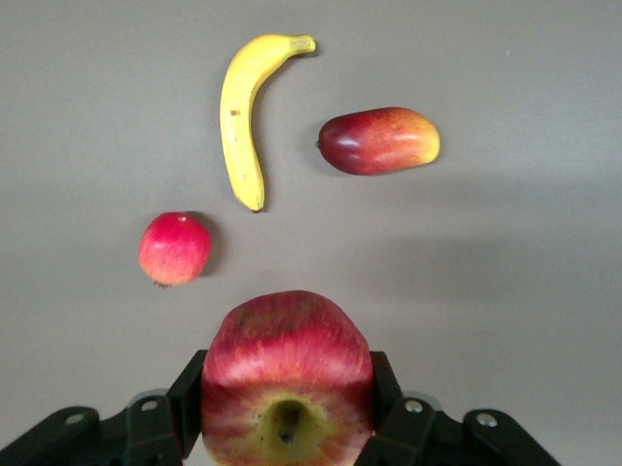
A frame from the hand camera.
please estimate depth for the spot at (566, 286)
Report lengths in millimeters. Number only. 426
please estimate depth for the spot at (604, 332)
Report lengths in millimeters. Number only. 432
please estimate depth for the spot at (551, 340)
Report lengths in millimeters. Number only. 439
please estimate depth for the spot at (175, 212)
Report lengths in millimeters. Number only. 447
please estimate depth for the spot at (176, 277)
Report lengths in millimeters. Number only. 400
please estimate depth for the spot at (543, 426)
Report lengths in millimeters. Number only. 460
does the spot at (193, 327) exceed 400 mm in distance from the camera Yes
